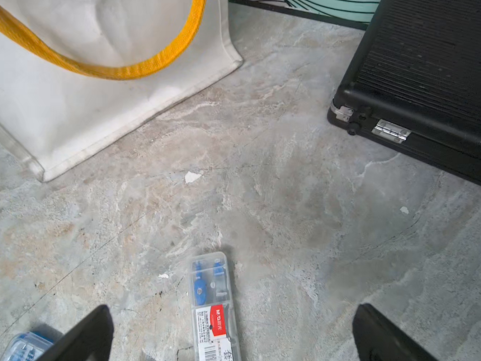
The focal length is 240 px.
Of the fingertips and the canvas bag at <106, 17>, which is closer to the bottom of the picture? The fingertips.
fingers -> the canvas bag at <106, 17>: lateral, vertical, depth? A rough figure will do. Left 12 centimeters / up 12 centimeters / forward 21 centimeters.
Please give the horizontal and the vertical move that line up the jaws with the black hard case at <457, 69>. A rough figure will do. Right 24 centimeters / up 7 centimeters.
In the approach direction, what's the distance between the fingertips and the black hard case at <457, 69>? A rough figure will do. About 22 centimeters.
